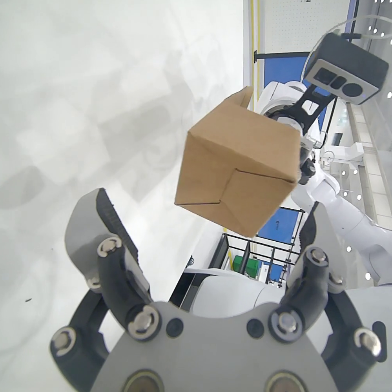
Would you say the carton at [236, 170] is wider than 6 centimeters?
Yes
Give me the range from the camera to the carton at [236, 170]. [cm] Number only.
13.6
